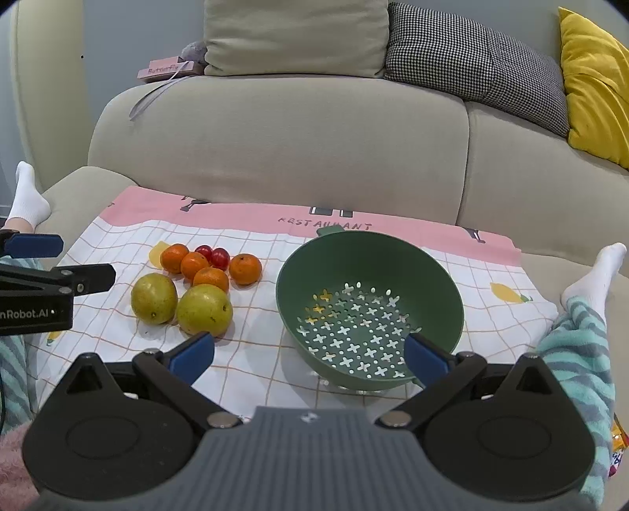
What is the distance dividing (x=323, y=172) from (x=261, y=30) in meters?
0.363

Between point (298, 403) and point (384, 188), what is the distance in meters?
0.441

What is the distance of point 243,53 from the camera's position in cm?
51.9

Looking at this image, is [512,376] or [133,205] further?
[133,205]

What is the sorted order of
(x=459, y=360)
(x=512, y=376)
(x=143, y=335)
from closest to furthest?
(x=512, y=376)
(x=459, y=360)
(x=143, y=335)

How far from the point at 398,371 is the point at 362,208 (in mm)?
361

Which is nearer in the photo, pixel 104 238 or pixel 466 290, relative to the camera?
pixel 466 290

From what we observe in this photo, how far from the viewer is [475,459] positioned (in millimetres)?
40

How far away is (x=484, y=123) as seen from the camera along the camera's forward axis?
0.499m

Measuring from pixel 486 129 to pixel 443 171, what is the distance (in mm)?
148

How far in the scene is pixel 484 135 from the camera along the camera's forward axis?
0.503m

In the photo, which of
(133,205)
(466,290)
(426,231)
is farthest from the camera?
(133,205)

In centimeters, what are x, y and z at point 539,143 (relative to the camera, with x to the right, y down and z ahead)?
(52.3, -28.0, 48.0)

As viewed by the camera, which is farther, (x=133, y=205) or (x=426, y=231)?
(x=133, y=205)

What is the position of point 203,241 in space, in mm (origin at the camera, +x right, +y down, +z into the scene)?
(-184, -41, 482)

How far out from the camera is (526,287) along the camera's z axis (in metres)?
0.423

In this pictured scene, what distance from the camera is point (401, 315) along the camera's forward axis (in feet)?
1.216

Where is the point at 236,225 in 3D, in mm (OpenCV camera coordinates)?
(-135, -73, 521)

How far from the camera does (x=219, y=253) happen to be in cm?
41.8

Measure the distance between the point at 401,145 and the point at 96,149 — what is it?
797mm

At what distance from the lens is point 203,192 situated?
0.620 m

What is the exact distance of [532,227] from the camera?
53.3 cm

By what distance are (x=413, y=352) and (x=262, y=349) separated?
9.22 inches
